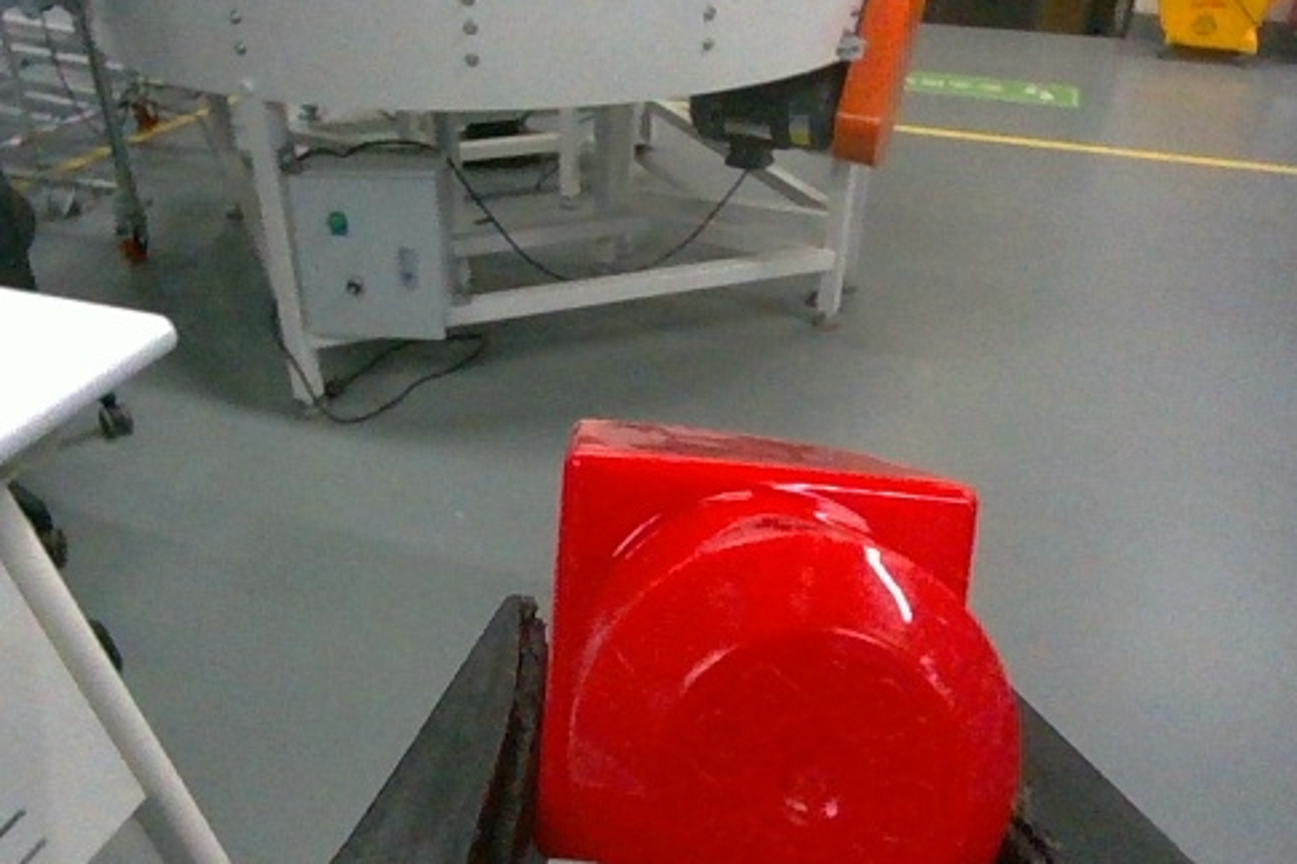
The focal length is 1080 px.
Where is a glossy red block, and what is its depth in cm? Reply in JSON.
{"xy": [784, 720], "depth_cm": 6.3}
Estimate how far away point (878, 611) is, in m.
0.07
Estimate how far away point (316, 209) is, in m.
1.84
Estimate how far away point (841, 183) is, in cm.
222.1
